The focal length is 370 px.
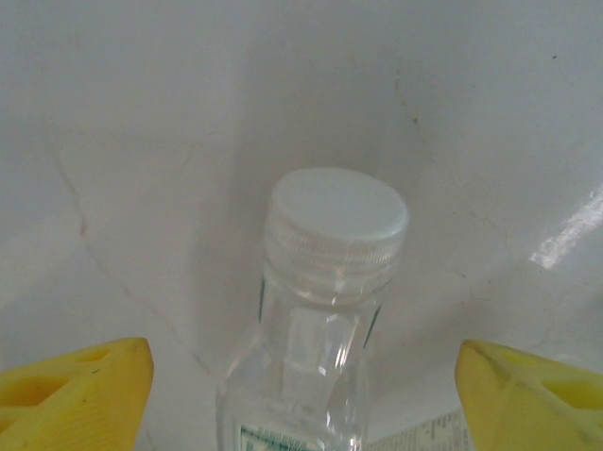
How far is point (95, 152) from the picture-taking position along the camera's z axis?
0.155 m

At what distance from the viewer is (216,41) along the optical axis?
117 mm

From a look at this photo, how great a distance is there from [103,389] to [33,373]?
14 millimetres

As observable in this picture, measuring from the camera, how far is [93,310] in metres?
0.220

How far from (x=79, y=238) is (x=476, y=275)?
0.607 feet

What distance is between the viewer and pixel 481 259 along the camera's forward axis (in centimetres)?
13.2

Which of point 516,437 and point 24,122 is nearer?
point 516,437

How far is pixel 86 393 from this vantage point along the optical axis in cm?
6.7

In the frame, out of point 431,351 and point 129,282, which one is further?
point 129,282

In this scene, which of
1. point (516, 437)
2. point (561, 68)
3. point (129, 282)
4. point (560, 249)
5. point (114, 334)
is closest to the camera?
point (516, 437)

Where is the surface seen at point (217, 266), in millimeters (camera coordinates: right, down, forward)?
(-38, 19, 171)

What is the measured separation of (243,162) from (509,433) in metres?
0.111

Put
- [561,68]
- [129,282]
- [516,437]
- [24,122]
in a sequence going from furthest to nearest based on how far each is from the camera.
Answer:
1. [129,282]
2. [24,122]
3. [561,68]
4. [516,437]

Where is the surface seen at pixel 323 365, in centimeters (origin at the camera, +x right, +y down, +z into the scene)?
(0.7, 4.3, 11.2)

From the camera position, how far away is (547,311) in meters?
0.136

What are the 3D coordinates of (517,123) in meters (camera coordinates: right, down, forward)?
(0.062, -0.030, 0.106)

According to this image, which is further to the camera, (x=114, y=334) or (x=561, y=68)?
(x=114, y=334)

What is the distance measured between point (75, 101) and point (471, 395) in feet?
0.548

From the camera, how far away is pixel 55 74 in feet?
0.459

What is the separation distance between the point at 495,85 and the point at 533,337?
9.9cm

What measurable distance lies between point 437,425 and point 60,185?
204 millimetres

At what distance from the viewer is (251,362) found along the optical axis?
124mm

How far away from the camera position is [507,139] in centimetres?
10.9
